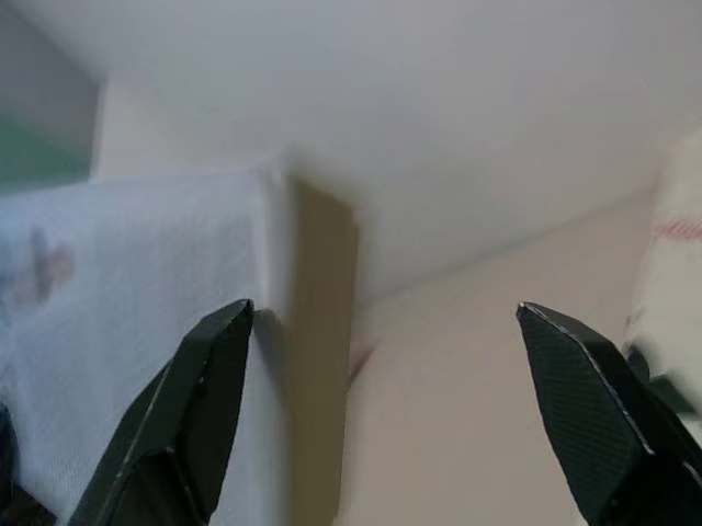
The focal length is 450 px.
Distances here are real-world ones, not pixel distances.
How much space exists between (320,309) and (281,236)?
23 millimetres

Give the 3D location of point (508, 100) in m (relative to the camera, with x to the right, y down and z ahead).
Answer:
(0.307, -0.302, 0.859)

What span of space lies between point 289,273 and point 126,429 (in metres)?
0.05

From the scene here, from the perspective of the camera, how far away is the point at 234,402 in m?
0.09

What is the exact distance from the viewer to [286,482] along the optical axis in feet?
0.36

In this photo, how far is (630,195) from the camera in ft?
2.85

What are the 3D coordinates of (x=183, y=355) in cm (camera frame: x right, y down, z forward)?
(-3.0, 1.8, 8.2)

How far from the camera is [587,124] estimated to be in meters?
0.84

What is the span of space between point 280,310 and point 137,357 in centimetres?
4.8

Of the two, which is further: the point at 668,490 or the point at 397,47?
the point at 397,47

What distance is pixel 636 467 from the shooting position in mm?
69

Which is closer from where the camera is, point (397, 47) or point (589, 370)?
point (589, 370)

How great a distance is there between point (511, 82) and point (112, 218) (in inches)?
34.14

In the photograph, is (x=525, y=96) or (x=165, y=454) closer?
(x=165, y=454)

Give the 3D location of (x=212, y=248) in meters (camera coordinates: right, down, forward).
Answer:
(-0.035, -0.002, 0.113)

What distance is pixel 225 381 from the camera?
0.09 m

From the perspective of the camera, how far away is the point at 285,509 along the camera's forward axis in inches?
4.32

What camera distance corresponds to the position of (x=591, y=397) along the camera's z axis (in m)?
0.08

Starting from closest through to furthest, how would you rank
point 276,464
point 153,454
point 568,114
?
point 153,454 < point 276,464 < point 568,114

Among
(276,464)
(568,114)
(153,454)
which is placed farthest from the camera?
(568,114)

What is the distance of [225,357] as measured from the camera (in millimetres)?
88

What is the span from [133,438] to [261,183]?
61 mm
